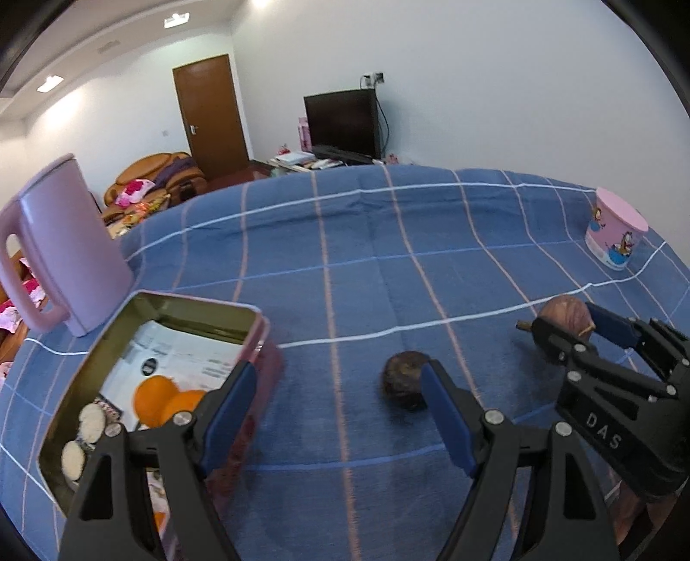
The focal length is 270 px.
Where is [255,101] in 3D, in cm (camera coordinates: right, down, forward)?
(-109.4, -257.2, 268.4)

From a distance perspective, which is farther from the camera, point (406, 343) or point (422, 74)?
point (422, 74)

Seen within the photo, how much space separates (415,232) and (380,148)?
4.417 ft

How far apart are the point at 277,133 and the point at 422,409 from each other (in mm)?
3227

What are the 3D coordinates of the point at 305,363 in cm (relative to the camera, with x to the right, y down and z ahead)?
(-2.3, 4.8, 18.1)

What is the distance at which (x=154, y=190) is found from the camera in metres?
2.40

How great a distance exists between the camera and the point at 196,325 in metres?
0.20

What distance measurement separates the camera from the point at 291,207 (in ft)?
0.95

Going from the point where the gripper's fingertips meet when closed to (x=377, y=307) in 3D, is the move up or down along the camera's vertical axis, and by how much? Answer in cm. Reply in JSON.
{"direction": "up", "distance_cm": 2.5}

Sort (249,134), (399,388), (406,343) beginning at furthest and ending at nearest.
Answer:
(249,134) > (406,343) > (399,388)

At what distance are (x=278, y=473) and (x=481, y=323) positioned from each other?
0.594ft

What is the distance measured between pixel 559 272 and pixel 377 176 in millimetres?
244

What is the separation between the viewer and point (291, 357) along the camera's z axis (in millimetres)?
186

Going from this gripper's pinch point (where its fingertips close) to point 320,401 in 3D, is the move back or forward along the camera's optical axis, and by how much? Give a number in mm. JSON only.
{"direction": "forward", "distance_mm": 28}

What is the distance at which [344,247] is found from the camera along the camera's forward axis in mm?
274

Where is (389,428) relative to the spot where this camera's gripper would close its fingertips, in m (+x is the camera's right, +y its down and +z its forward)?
(0.031, 0.044, 0.009)

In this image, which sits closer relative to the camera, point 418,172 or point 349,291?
point 349,291

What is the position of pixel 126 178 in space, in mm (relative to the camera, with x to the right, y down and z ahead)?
(-2750, -1511, 2354)

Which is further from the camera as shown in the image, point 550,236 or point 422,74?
point 422,74

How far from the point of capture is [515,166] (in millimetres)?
840

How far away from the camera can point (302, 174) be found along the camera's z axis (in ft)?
1.00

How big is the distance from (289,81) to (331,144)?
109.3 centimetres

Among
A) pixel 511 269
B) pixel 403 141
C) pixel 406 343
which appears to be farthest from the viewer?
pixel 403 141

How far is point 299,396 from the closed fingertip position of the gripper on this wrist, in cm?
5.1

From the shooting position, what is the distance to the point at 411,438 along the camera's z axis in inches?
5.25

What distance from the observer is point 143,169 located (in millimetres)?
2473

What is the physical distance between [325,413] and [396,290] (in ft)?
0.40
